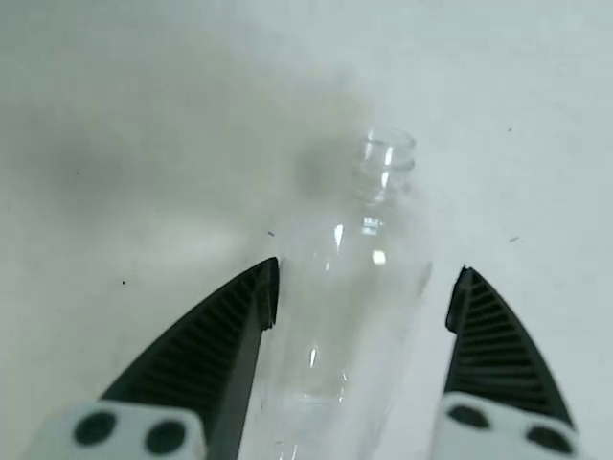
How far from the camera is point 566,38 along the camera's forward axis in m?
0.13

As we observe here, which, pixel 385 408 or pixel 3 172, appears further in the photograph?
pixel 385 408

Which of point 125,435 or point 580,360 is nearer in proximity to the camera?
point 125,435

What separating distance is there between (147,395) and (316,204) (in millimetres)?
81

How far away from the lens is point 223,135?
0.14 meters

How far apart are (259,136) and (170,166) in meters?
0.03

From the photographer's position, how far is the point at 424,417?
17.9cm

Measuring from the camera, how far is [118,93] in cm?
13.0

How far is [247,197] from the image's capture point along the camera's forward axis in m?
0.14

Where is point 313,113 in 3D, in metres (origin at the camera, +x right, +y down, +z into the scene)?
(-0.001, -0.036, 0.134)

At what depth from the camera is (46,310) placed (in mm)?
157

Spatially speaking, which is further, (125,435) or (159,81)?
(159,81)

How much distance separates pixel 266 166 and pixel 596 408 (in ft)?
0.53

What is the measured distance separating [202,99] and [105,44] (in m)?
0.03

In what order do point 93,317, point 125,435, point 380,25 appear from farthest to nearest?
point 93,317 > point 380,25 > point 125,435

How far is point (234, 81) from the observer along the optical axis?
0.13 meters

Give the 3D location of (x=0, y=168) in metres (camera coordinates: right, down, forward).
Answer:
(-0.101, -0.020, 0.138)

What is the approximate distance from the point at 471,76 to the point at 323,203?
60 millimetres

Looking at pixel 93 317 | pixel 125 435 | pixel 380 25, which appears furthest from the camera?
pixel 93 317

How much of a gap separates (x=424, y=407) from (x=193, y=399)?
0.401 feet

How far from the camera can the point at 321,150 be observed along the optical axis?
13.8 centimetres

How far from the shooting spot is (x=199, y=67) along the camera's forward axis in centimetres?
12.8

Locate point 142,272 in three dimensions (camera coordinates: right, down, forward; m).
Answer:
(-0.061, 0.015, 0.152)
